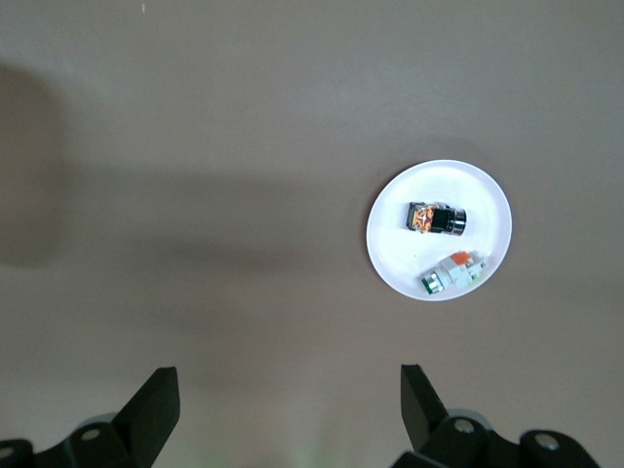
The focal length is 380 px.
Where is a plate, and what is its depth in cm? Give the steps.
Pixel: (404, 253)
Endpoints: (367, 230), (511, 230)
Apparent size = 511 - 367 = 144 px
Real size: about 18.5 cm
Distance = focal length * real size / apparent size = 380 * 18.5 / 144 = 48.8 cm
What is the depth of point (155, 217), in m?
0.494
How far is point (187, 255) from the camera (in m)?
0.507
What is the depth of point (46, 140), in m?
0.470
